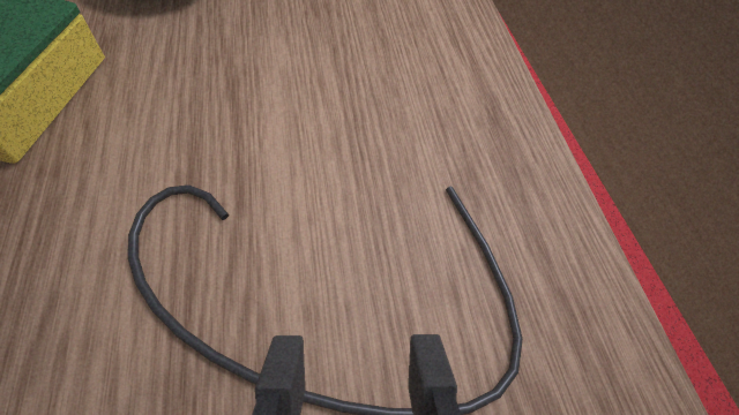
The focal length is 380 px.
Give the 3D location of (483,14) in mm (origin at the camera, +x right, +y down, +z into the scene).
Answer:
(99, -168, 332)

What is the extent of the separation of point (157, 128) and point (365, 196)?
129mm

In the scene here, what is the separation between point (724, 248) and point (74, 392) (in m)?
1.810

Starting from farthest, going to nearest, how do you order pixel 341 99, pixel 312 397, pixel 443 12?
pixel 443 12
pixel 341 99
pixel 312 397

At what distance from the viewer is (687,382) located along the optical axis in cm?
19.7

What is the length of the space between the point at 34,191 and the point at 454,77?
0.267 m

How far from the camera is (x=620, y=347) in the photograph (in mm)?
201

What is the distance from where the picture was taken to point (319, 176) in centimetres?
22.6

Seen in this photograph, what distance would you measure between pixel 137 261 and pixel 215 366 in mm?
63

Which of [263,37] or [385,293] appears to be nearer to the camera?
[385,293]

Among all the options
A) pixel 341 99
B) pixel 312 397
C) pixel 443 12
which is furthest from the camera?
pixel 443 12

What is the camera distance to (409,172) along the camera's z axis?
237 mm

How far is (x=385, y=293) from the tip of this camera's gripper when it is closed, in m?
0.091

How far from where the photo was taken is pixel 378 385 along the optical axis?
17.5cm

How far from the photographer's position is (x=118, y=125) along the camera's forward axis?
22.3cm

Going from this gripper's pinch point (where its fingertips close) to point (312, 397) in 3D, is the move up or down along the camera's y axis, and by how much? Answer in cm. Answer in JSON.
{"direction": "down", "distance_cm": 3.9}

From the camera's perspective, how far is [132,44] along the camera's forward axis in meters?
0.256

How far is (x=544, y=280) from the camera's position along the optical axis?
21.4 cm

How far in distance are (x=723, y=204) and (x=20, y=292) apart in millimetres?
1963

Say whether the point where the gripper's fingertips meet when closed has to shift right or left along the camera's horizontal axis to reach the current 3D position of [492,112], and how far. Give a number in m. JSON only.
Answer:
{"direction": "right", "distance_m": 0.091}

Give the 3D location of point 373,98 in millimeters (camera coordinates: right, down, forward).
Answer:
(3, -75, 263)

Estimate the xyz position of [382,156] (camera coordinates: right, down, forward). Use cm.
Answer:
(0.8, -3.2, 24.0)

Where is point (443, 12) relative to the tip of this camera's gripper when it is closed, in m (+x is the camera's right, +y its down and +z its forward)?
(0.067, -0.209, 0.219)

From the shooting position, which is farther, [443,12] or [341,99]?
[443,12]

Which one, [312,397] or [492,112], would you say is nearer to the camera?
[312,397]

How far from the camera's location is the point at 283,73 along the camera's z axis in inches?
10.35

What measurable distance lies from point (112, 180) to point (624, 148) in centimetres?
175.7
